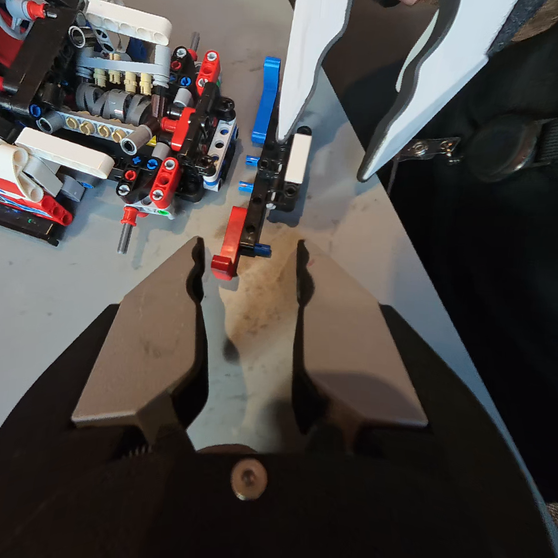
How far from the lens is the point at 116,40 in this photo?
0.143 meters

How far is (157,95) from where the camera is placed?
0.444ft

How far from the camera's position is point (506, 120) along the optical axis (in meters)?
0.160

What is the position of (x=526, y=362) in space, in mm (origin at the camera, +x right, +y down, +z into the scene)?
(117, 40, 158)

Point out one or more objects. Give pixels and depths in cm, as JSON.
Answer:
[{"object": "small sub-assembly", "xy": [258, 198], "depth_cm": 14.5}, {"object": "partly built car", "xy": [48, 85], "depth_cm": 11.4}, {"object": "white tile", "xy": [297, 159], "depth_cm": 14.5}, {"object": "grey table", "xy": [9, 338], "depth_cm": 13.9}, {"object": "badge reel", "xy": [502, 147], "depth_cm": 15.7}, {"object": "grey axle", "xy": [125, 237], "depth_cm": 13.8}]

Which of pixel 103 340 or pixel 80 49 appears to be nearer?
pixel 103 340

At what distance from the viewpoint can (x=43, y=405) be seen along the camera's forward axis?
0.200 ft

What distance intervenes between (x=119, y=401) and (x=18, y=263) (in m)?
0.137

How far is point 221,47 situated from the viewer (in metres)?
0.182

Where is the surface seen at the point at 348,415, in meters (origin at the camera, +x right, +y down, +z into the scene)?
(0.014, 0.029, 0.066)

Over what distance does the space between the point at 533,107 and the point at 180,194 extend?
0.635ft

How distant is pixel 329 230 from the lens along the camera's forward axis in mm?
162

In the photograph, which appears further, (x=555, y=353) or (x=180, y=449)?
(x=555, y=353)

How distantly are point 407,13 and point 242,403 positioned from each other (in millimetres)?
297

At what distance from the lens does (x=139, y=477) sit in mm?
49

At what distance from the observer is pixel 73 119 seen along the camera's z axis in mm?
125

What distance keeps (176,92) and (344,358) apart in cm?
14.8

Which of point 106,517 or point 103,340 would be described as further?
point 103,340
